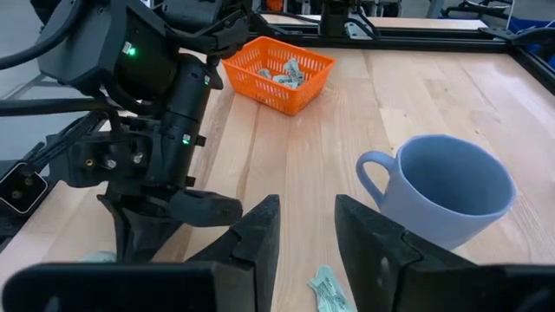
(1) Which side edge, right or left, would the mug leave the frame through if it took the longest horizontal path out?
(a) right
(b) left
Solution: b
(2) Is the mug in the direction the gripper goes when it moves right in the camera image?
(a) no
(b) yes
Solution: b
